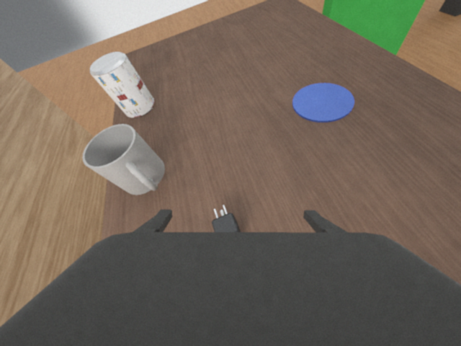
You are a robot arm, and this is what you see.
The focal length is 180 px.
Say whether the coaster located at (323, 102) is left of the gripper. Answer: no
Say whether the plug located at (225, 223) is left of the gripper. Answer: yes
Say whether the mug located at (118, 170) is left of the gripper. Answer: yes
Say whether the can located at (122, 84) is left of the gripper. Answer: yes
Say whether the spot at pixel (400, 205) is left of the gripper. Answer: no
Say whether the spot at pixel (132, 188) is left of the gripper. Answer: yes
